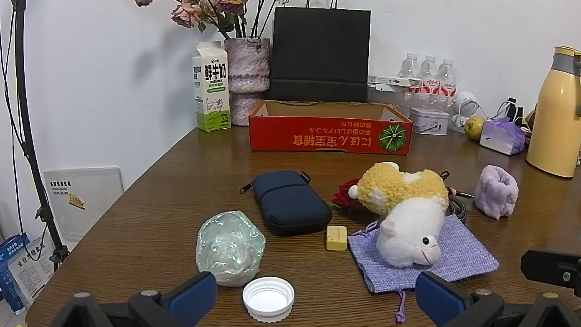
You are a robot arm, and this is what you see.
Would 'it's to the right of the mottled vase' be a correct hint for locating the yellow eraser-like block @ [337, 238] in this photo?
Yes.
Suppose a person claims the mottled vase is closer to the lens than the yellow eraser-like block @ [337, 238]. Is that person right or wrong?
Wrong.
